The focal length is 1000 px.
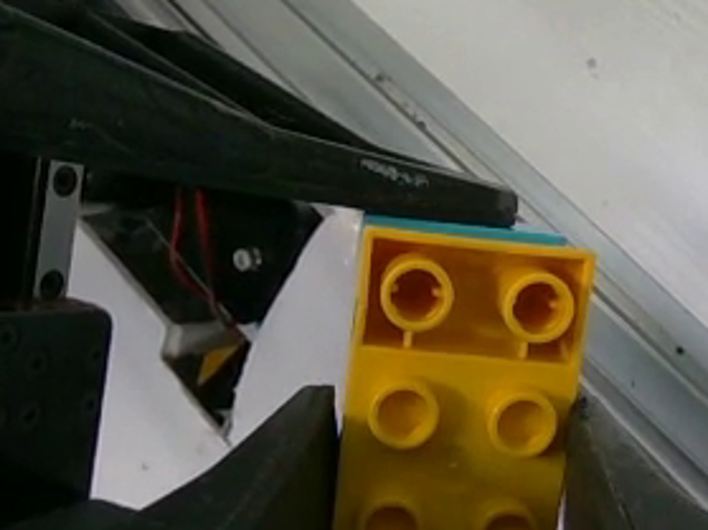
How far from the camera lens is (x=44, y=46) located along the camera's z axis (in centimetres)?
13.9

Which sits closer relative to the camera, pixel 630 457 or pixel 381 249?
pixel 630 457

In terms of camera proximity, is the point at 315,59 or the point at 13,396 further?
the point at 315,59

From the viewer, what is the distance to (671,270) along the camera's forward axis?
34.3 cm

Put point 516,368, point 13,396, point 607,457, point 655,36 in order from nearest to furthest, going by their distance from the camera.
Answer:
point 607,457 → point 516,368 → point 13,396 → point 655,36

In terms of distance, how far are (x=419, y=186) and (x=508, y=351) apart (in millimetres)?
33

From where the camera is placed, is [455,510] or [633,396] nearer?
[455,510]

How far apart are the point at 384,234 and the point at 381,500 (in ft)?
0.118

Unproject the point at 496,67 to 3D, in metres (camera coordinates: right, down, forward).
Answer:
(0.055, -0.077, 0.383)

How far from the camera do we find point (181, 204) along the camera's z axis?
1.627 feet

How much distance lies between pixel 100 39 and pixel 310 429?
0.086 meters

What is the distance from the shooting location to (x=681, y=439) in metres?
0.356

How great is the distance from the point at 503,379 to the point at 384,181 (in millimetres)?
37

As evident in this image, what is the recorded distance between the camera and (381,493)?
0.135 metres

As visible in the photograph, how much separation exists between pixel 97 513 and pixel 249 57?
0.326 m

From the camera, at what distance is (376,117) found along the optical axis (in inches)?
16.94

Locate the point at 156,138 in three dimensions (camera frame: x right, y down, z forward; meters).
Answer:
(-0.027, -0.018, 0.144)

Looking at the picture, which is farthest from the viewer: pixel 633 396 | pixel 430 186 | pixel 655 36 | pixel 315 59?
pixel 315 59

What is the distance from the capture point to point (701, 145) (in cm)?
33.1

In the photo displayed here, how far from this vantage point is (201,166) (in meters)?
0.146

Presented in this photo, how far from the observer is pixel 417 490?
0.447ft

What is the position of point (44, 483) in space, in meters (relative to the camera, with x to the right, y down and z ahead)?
(-0.058, 0.041, 0.196)

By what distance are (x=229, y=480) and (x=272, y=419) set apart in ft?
0.078
